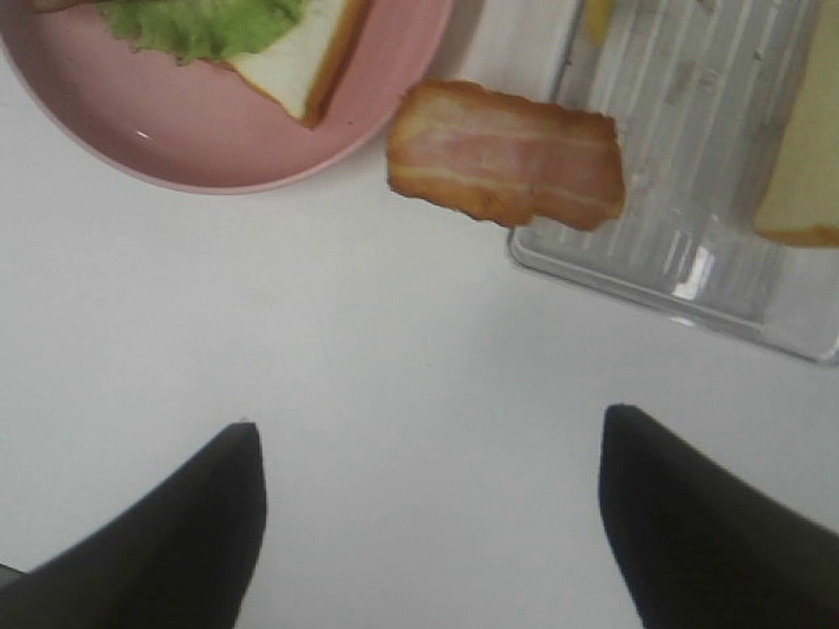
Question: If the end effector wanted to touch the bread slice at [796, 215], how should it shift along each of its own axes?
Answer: right 14.7 cm, up 0.9 cm, forward 14.3 cm

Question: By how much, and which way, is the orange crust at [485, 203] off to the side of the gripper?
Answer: right 2.6 cm

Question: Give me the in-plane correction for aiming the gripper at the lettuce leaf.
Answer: left 9.1 cm, up 7.6 cm

